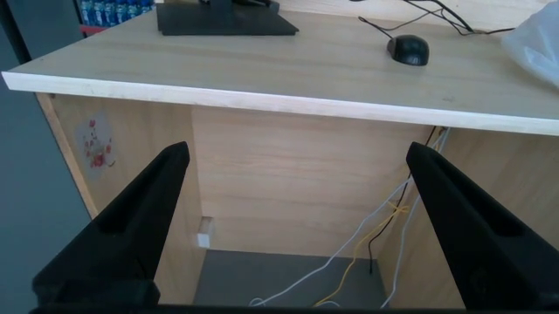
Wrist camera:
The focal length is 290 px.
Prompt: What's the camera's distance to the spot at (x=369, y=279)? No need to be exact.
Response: 43 in

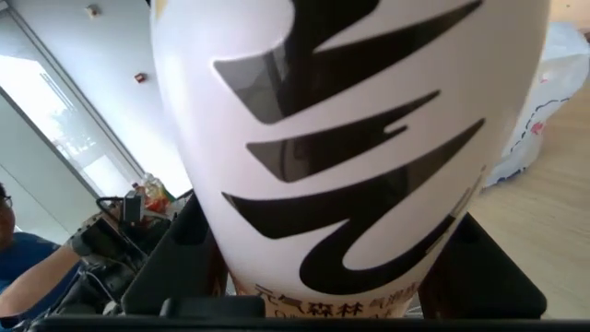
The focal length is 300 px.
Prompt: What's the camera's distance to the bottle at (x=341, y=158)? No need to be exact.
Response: 2 in

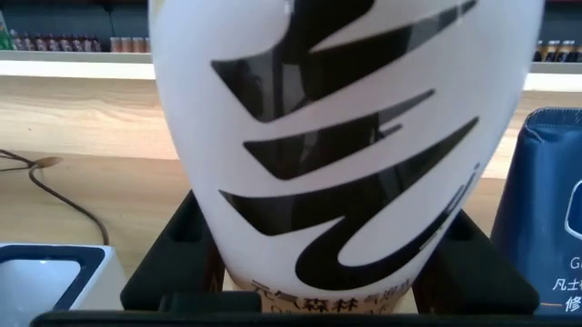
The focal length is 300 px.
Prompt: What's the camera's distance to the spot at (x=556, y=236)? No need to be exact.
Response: 4 in

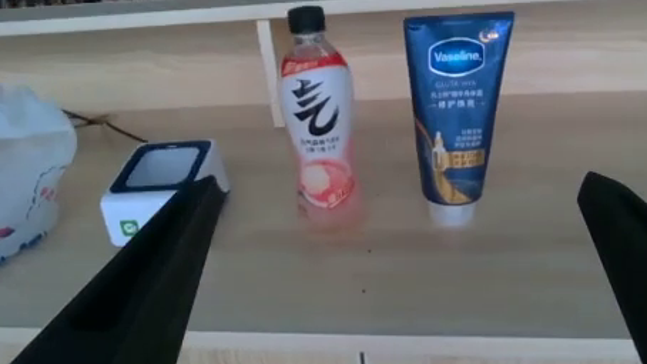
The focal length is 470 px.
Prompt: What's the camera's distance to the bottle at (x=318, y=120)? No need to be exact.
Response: 15 in

